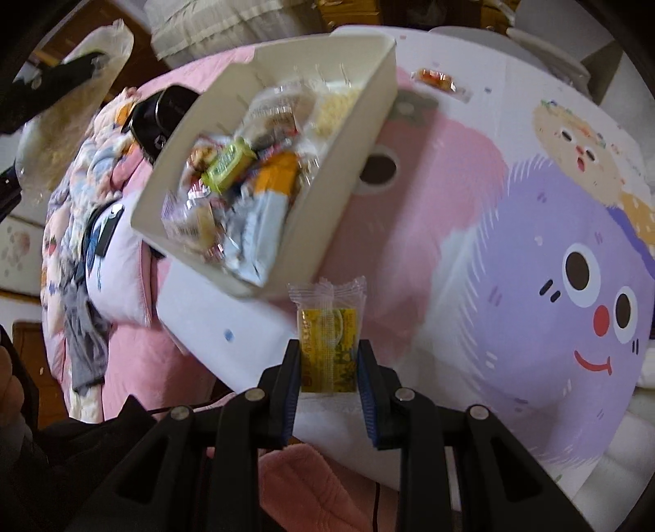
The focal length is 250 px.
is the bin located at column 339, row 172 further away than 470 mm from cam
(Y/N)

N.

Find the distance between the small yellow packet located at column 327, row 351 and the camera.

116 mm.

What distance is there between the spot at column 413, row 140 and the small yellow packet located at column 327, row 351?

239 mm.

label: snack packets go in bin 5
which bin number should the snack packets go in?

the snack packets should go in bin 5.

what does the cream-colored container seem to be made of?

smooth plastic

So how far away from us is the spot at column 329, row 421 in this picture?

215 mm.

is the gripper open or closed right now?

partly open, jaws apart

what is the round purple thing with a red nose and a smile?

it's a fuzzy cartoon character printed on the table's surface.

